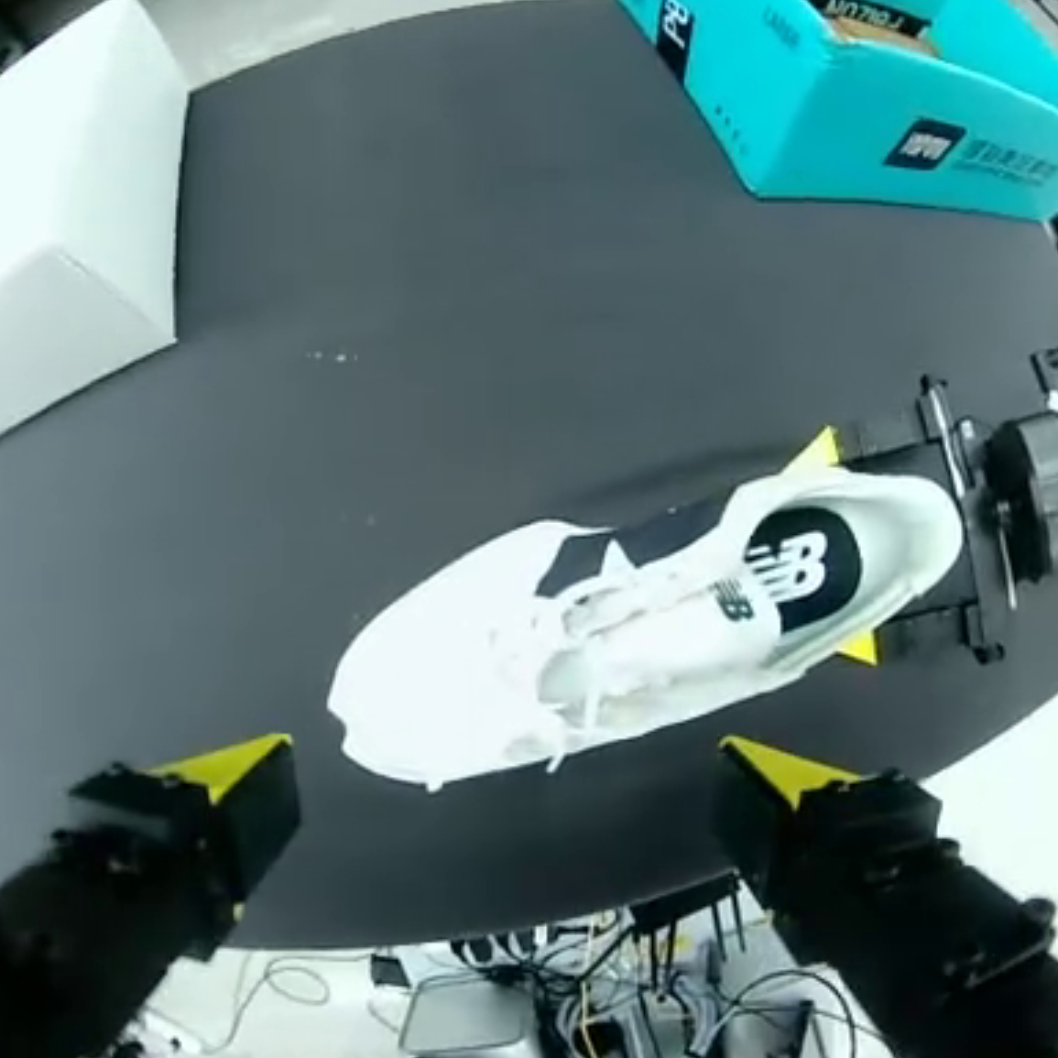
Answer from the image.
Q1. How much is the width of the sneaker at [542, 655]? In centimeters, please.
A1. 8.7 centimeters.

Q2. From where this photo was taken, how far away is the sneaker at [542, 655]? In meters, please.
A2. 0.224 meters.

